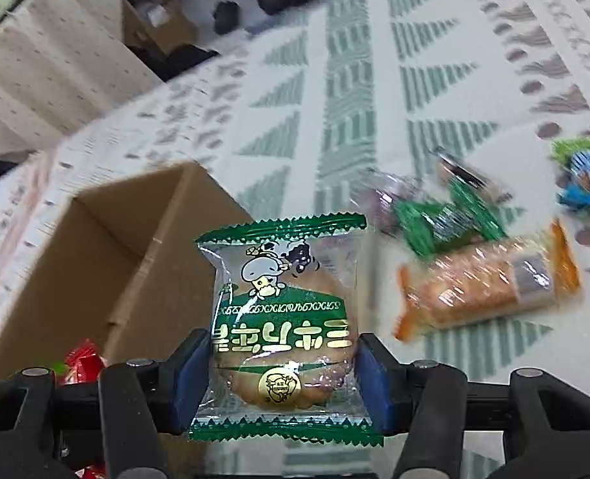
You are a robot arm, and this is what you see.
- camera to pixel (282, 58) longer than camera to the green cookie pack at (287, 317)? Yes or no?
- Yes
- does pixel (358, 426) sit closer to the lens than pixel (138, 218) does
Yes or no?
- Yes
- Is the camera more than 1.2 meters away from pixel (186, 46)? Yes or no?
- Yes
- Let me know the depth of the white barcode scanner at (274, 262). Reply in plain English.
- The camera can't see the white barcode scanner from here.
